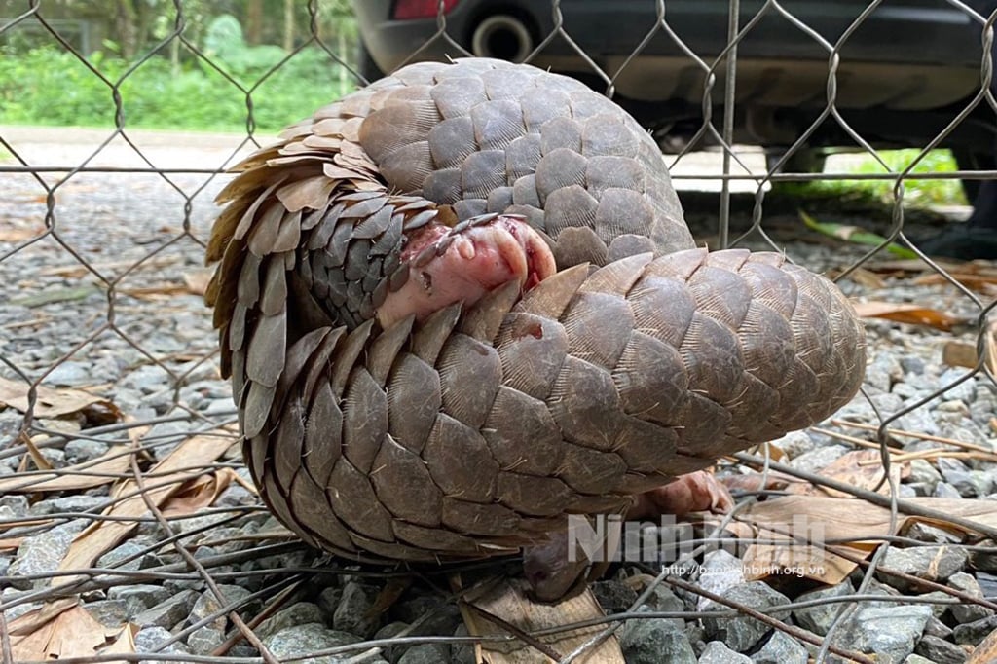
To grasp the gray stone seen at (744,624), what opening width is needed? Reply in plain English.
The true width of the gray stone seen at (744,624) is 2.8cm.
The dry leaf seen at (135,503) and the gray stone seen at (744,624): distance? Reply in plain English.
A string stretched from the dry leaf seen at (135,503) to the gray stone seen at (744,624) would measure 26.1cm.
Of the gray stone seen at (744,624) and the dry leaf seen at (135,503), which sits deeper in the scene? Reply in plain English.
In terms of distance to the camera, between the gray stone seen at (744,624) and the dry leaf seen at (135,503) the larger belongs to the dry leaf.
